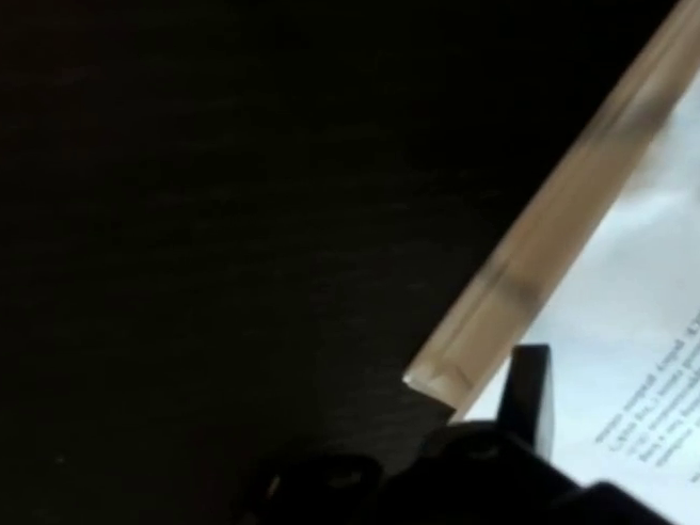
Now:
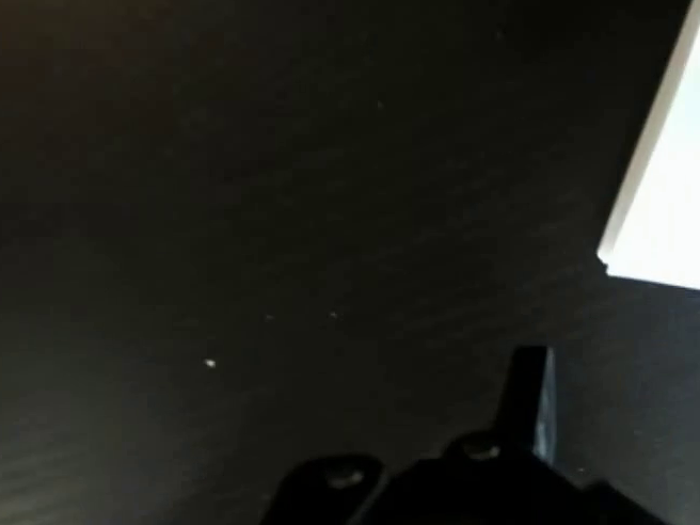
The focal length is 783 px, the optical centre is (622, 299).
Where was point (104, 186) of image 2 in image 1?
out of view
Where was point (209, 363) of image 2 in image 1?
out of view
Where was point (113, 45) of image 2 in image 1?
out of view
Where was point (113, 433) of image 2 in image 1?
out of view
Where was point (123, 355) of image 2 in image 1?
out of view
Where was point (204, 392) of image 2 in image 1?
out of view
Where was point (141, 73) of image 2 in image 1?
out of view
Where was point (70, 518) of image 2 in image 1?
out of view
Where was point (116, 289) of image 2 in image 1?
out of view
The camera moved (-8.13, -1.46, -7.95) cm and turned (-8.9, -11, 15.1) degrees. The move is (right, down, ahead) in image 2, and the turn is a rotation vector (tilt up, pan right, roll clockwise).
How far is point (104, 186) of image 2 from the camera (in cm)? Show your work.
In image 1: out of view, so can't triangulate
Estimated depth: about 21.2 cm
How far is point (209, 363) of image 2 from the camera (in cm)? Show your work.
In image 1: out of view, so can't triangulate
Estimated depth: about 25.3 cm
